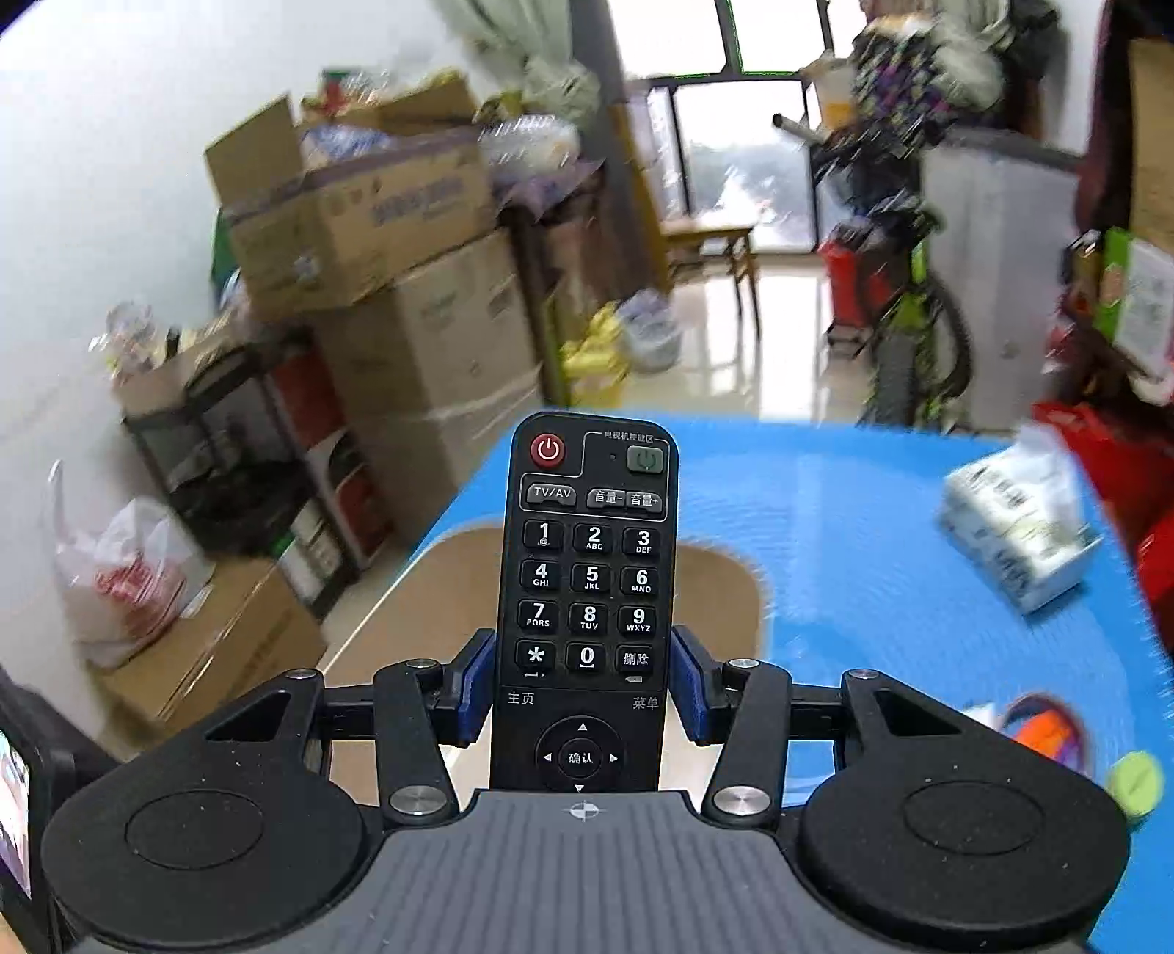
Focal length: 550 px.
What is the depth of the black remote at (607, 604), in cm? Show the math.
Physical size ≈ 3.8 cm
Endpoints: (500, 598), (670, 609)
Size in pixels = √((670 - 500)² + (609 - 598)²) = 170 px
Depth = focal length · physical size / size in pixels = 550 · 3.8 / 170 = 12.3 cm
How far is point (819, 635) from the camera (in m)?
0.364
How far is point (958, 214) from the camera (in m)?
1.117
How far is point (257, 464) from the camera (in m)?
1.061
